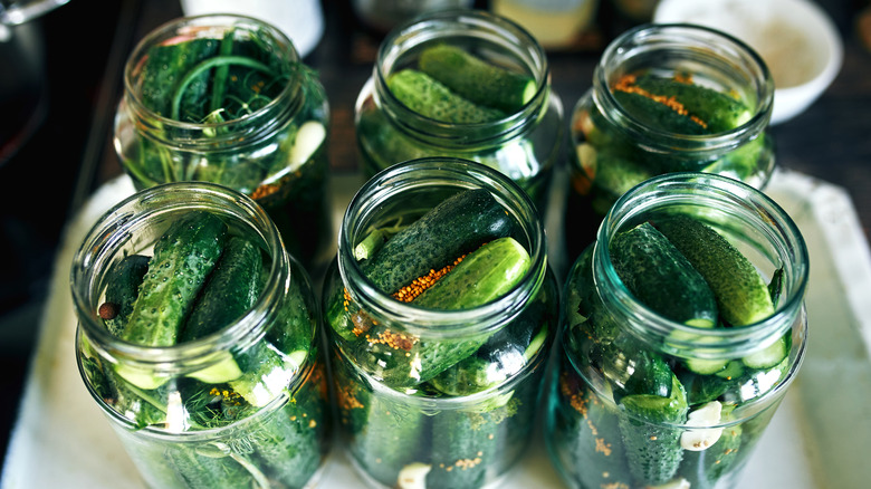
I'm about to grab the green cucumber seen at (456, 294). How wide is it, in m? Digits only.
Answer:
0.03
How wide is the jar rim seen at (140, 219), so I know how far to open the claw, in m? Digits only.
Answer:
0.09
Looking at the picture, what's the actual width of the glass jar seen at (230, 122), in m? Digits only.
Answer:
0.10
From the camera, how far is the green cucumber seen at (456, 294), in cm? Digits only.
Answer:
47
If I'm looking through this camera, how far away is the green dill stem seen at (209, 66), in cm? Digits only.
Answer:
55
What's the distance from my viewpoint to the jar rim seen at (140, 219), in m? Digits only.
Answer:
0.51
